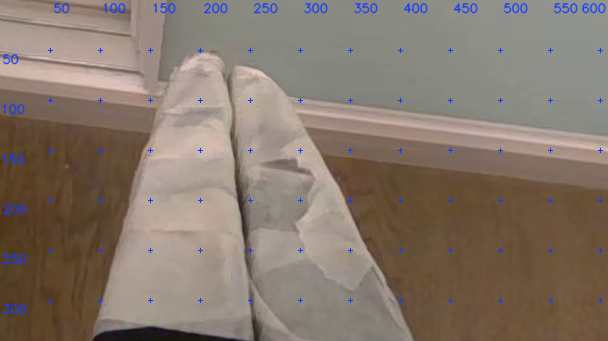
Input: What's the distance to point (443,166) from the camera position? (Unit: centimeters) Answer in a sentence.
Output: The depth is 88.5 centimeters.
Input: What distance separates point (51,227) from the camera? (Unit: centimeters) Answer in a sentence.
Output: I'd estimate 71.1 centimeters.
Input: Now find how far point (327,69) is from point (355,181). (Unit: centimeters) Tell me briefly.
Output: Estimated: 18.2 centimeters.
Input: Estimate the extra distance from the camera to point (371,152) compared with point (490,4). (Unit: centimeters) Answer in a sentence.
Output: It's 24.5 centimeters farther away.
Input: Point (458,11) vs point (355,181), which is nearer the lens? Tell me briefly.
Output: point (458,11)
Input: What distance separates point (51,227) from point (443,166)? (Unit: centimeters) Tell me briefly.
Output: About 44.2 centimeters.
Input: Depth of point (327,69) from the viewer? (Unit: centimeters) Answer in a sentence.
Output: I'd estimate 69.9 centimeters.
